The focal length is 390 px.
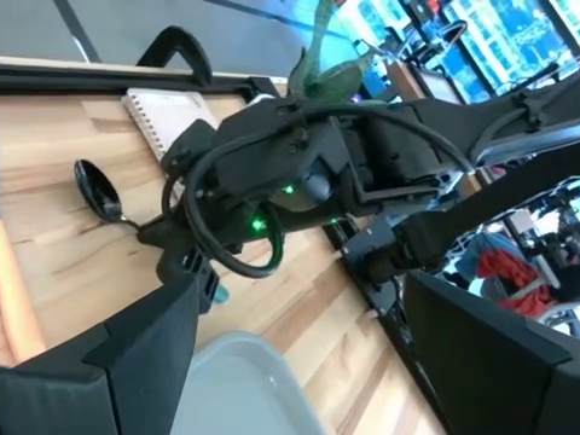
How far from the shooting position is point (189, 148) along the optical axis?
0.940 feet

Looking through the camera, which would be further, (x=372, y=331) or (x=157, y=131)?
(x=372, y=331)

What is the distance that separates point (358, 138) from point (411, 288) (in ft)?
0.574

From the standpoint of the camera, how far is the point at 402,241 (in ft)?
1.974

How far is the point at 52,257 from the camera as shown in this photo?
299 mm

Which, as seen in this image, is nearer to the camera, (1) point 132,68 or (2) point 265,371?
(2) point 265,371

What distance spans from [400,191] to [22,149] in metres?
0.312

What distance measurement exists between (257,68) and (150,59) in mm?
2276

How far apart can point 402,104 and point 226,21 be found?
2.720 meters

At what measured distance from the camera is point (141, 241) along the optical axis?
36.8 centimetres

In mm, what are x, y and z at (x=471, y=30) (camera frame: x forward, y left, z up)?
(4114, -1850, 1910)

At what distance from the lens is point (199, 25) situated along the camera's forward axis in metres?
2.358

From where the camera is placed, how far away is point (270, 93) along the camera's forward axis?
2.194ft

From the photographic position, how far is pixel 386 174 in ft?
0.864

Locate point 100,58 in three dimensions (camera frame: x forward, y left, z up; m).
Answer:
(1.616, 0.809, 0.679)

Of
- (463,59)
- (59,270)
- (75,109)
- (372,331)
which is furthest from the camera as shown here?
(463,59)

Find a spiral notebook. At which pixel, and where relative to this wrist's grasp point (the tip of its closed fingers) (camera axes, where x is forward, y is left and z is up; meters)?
(170, 115), offset (0.363, 0.150, 0.146)

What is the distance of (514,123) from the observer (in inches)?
11.70
